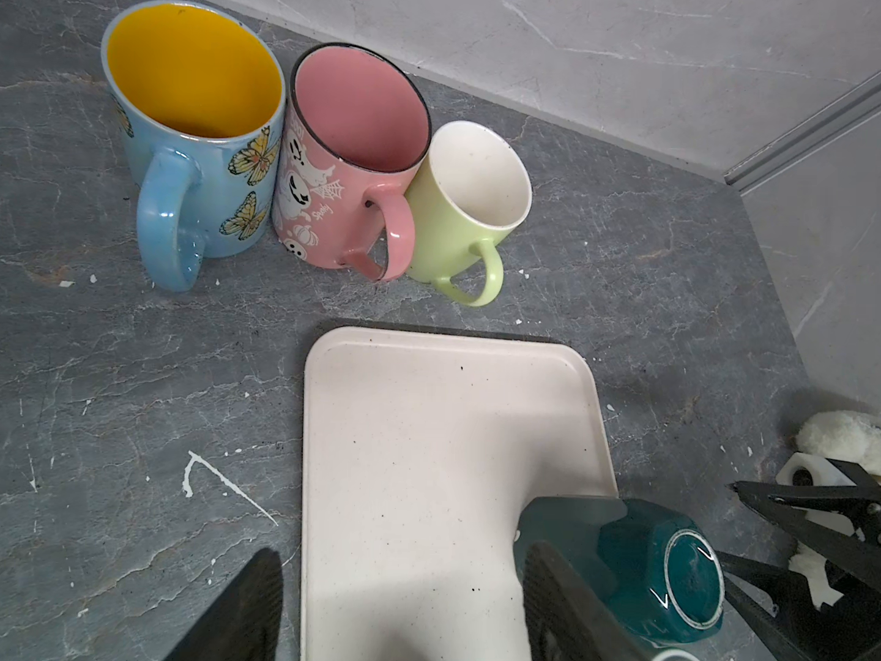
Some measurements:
Turned upside down, would this picture show the light green mug on the gripper's left? -> yes
Which way would you flick the light green mug, left or right from the camera's view, to widen its gap to the handle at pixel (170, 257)? -> right
Moving the handle the greatest distance sideways to touch a side border, which border, right or left, would it touch? -> right
First claim: the handle is nearer the camera than the light green mug. Second claim: the light green mug is nearer the camera than the handle. Which is false, the first claim or the second claim? -> the second claim
If both were the same real size, which would look bigger in the photo: the light green mug or the handle? -> the handle
